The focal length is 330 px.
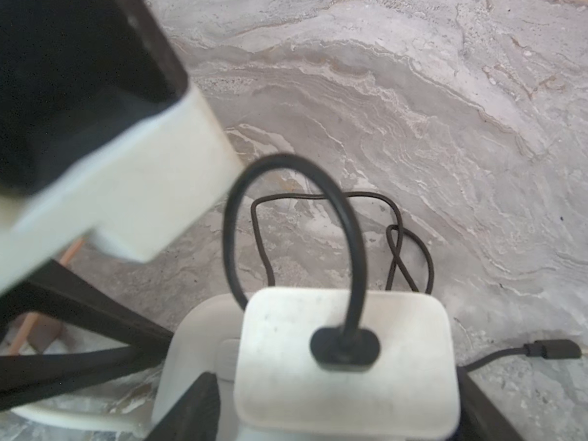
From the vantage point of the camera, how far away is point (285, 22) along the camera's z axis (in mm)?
263

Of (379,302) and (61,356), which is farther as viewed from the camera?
(61,356)

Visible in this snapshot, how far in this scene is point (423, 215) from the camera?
18.7cm

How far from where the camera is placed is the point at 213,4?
0.28 metres

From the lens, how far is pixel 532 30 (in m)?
0.23

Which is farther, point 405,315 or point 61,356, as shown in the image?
point 61,356

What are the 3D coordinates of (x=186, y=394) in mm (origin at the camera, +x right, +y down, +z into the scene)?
(-26, 41, 87)

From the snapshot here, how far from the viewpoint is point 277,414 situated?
82 mm

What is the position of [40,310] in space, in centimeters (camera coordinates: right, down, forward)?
(-7.8, 2.6, 11.1)

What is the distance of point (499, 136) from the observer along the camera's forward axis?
202 mm

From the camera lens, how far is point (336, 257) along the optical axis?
184 mm

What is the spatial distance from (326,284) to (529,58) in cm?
22.1

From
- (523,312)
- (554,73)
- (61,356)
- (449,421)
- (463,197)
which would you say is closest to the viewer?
(449,421)

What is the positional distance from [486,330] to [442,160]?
0.10 m

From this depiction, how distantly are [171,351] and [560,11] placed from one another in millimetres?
353

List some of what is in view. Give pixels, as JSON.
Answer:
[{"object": "black cable", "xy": [344, 353]}]

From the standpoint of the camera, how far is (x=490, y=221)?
0.18 m

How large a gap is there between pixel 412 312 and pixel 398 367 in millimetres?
13
